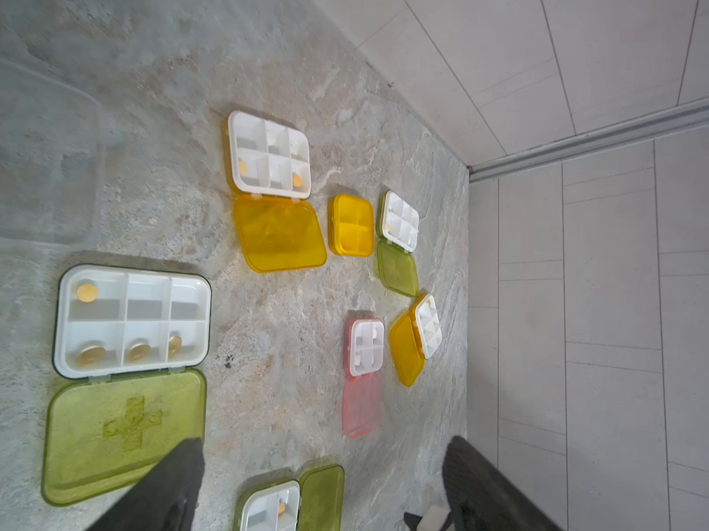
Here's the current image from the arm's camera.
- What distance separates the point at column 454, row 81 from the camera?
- 50.1 centimetres from the camera.
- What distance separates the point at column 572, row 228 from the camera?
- 65.9 centimetres from the camera.
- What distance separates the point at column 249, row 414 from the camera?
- 26.2 centimetres from the camera.
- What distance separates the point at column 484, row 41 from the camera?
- 43.6 centimetres from the camera.
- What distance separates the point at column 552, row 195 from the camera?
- 68.5 centimetres from the camera.
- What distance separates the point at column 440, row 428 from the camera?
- 57.2 centimetres from the camera.
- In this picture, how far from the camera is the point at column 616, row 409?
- I'd say 58.2 centimetres.
